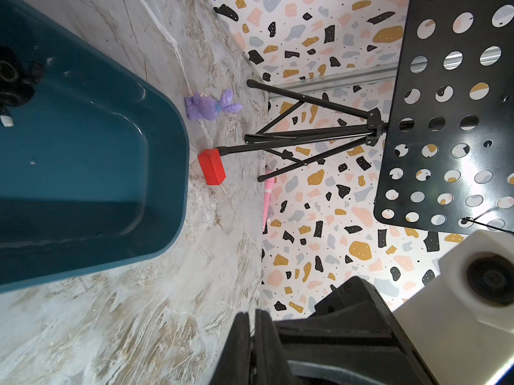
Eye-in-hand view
gripper needs to avoid the red block @ (211, 163) — move left or right? Right
Which lateral side of the fingertips, as seen in the photo, is the purple rabbit toy on? Left
